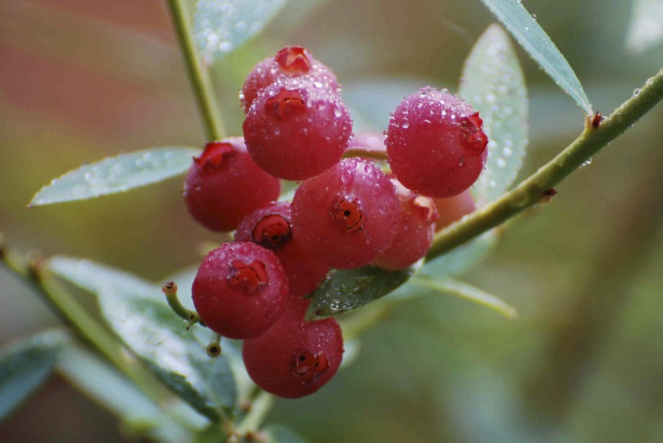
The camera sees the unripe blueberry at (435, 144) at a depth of 10 cm.
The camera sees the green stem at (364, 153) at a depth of 11 cm.
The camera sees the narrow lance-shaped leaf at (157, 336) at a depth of 13 cm.
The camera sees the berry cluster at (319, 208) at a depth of 10 cm.
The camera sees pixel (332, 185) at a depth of 10 cm.
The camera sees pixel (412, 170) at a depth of 10 cm.
